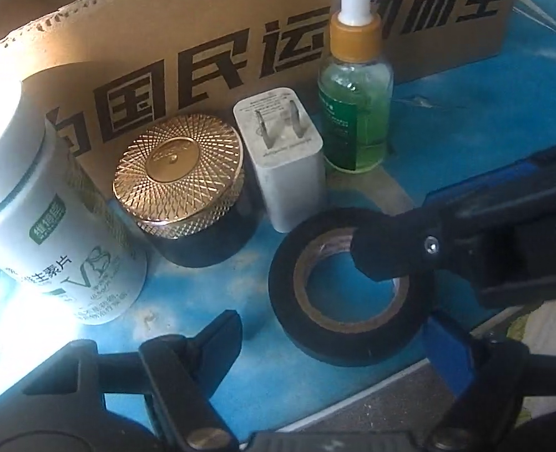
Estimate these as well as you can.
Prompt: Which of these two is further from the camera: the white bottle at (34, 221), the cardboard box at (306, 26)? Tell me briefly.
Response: Probably the cardboard box.

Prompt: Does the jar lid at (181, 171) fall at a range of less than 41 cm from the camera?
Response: yes

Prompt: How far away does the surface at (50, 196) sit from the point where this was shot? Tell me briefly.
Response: Roughly 13 cm.

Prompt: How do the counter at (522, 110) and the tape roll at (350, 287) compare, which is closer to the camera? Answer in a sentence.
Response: The closer one is the tape roll.

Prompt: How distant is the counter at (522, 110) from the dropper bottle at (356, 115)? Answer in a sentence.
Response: I get 13 cm.

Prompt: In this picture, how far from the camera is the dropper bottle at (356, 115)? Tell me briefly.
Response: Looks like 17 cm.

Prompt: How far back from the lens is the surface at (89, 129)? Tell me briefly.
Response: Close to 18 cm.

